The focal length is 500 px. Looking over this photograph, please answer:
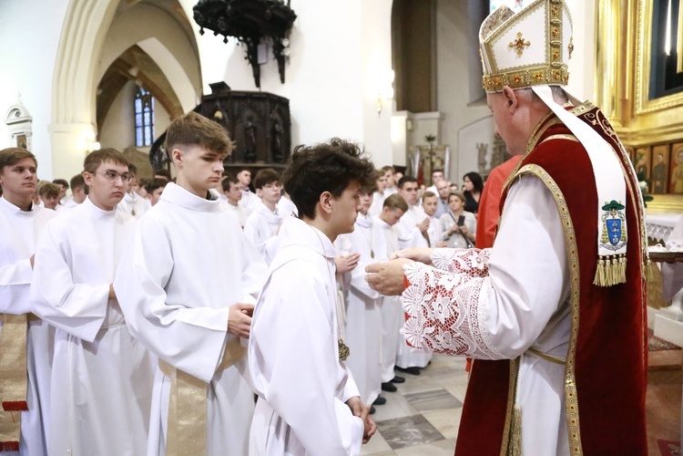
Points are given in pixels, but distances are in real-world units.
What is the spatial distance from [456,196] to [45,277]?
14.9 feet

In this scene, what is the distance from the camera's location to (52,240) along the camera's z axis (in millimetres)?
2686

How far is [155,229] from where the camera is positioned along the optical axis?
2.19m

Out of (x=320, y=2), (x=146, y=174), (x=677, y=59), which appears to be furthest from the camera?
(x=146, y=174)

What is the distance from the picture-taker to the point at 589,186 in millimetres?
1374

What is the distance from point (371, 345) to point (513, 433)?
299 centimetres

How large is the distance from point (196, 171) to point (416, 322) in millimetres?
1318

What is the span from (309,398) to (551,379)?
73 centimetres

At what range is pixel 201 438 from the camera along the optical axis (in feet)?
7.06

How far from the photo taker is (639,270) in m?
1.42

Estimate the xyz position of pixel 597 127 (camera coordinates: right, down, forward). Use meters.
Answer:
(0.79, -0.31, 1.53)

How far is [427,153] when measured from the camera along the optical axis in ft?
51.8

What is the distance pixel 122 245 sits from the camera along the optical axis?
293 cm

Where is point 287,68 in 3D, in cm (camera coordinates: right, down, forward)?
(-103, -302, 949)

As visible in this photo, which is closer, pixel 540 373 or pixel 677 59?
pixel 540 373

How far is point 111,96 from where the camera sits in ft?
81.4

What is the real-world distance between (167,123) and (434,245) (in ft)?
67.6

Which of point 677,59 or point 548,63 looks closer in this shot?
point 548,63

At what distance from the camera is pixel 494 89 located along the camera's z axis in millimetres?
1655

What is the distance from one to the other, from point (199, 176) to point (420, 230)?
3439 mm

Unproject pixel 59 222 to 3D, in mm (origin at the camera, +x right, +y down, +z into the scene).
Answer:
(-1548, -28, 2742)

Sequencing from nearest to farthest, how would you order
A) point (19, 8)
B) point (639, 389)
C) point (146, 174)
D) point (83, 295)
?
1. point (639, 389)
2. point (83, 295)
3. point (19, 8)
4. point (146, 174)

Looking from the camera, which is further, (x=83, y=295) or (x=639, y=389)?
(x=83, y=295)
